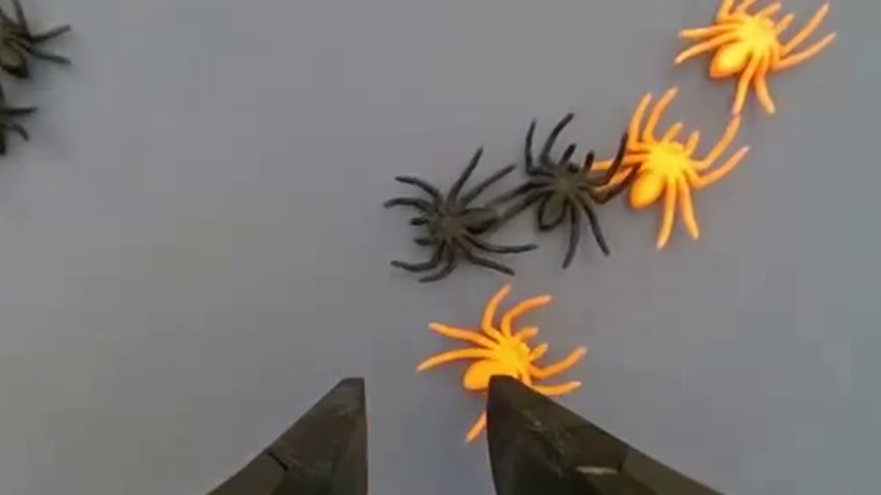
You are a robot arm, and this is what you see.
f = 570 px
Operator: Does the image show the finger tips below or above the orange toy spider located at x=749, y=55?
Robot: below
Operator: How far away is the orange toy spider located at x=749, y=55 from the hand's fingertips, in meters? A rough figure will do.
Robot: 0.11
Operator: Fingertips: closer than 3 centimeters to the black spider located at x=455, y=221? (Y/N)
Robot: N
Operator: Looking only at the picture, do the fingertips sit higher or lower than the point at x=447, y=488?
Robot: higher
